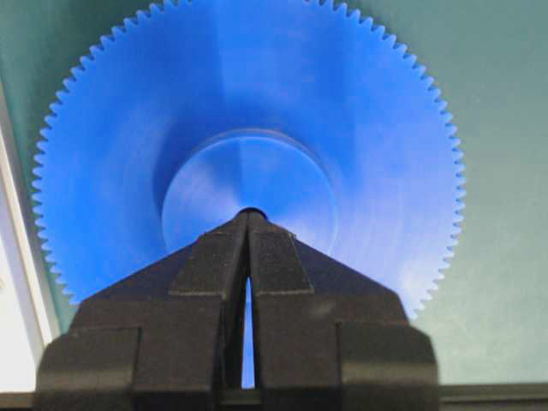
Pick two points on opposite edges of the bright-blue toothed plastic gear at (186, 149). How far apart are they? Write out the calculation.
Real span ≈ 15.4 cm
Endpoints: (38, 144), (460, 161)
Apparent span = √((460 − 38)² + (161 − 144)²) = 422 px
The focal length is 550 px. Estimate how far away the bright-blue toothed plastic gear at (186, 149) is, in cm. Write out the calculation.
Depth = focal length × real span ÷ apparent span = 550 × 15.4 ÷ 422 = 20.1 cm
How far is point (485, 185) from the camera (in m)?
0.22
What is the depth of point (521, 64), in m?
0.20
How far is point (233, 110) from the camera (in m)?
0.19
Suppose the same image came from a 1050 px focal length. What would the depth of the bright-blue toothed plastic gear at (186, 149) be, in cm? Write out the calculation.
Depth = focal length × real span ÷ apparent span = 1050 × 15.4 ÷ 422 = 38.3 cm
